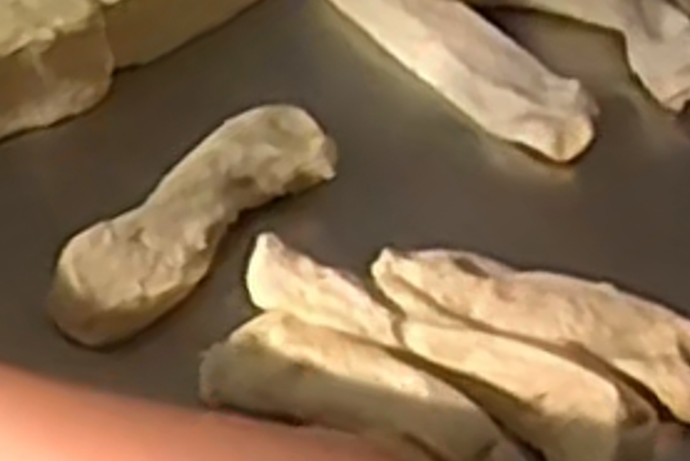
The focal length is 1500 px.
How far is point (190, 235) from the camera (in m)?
0.619
